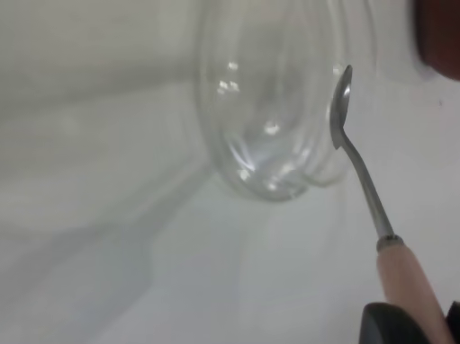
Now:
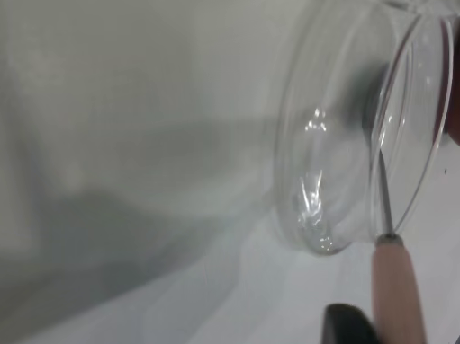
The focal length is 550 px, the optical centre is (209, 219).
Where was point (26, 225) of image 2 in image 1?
out of view
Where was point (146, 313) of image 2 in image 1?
[117, 272]
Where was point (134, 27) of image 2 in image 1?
[49, 48]
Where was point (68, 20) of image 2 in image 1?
out of view
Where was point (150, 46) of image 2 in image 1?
[68, 60]
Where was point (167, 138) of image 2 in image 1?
[103, 130]
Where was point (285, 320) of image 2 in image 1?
[272, 267]
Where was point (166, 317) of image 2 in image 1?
[138, 275]
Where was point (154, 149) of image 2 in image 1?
[92, 140]
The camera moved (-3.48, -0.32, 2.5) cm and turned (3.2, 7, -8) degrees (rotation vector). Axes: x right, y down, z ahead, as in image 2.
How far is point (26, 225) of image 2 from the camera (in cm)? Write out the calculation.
Match in image 1: out of view, so can't triangulate
Depth by eye ≈ 9.9 cm
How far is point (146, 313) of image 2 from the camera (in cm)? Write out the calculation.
Match in image 1: (117, 272)
Lens distortion: small
Corrected for the turn = (117, 272) rotated by (-3.2, -7, 8) degrees = (36, 287)
Disparity in x = 36 − 146 = -110 px
Pixels from centre = 36 − 209 = -173 px
Depth = (focal length × move right − pixels from centre × move ahead) / disparity = (550 × (-3.48) − (-173) × 2.5) / (-110) = (-1914 − (-432.5)) / (-110) = -1481.5 / (-110) = 13.5 cm
